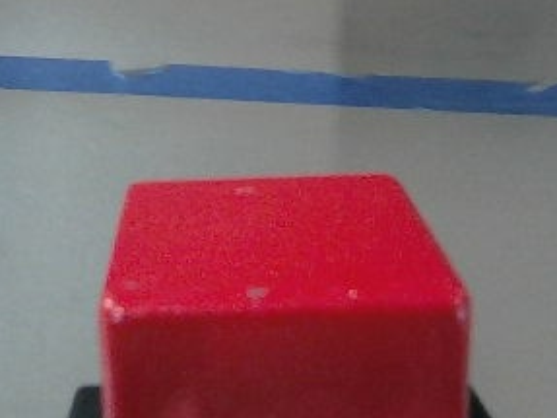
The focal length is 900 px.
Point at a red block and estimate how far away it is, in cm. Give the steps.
Location: (286, 315)
Edge pixels: (105, 374), (464, 374)
Apparent size = 464 - 105 = 359 px
Physical size ~ 4.9 cm
Distance = focal length * physical size / apparent size = 900 * 4.9 / 359 = 12.3 cm
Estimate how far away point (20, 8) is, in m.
0.262
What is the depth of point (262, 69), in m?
0.265
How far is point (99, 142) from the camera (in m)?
0.270
